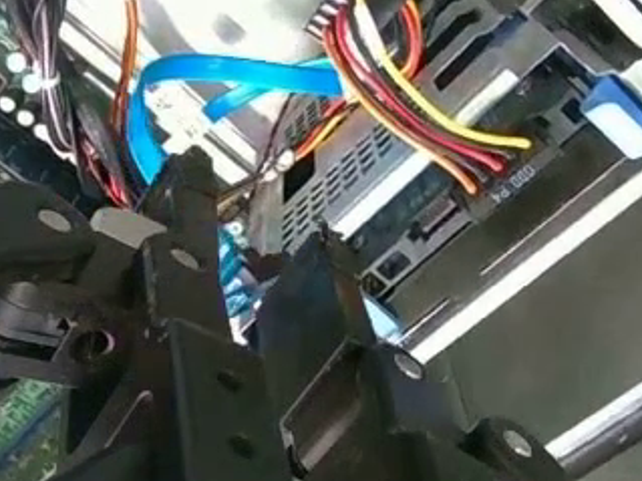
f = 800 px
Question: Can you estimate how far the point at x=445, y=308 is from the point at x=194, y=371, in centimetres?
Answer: 13.6 cm

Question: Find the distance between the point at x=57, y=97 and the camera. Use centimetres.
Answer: 25.7 cm

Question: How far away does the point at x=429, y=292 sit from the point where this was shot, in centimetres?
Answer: 21.2 cm

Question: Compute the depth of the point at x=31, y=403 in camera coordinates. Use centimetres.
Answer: 39.4 cm

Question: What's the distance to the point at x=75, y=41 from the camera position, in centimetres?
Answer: 32.1 cm

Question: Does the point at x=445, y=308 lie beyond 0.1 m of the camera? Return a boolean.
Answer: True

